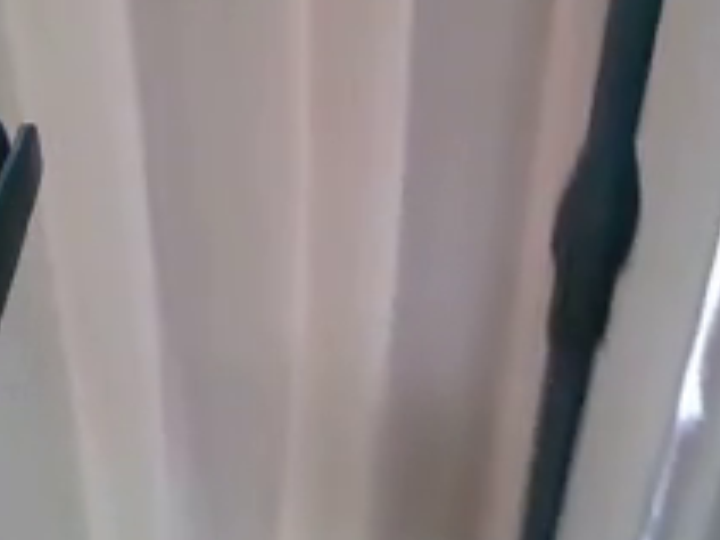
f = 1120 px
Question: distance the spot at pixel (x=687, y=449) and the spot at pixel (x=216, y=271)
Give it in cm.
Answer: 34.5

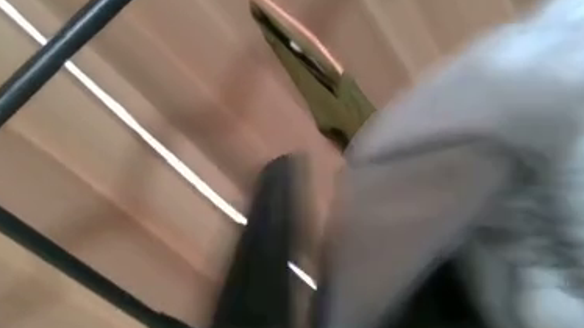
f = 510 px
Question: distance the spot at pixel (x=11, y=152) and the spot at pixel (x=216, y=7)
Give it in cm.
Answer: 30.5

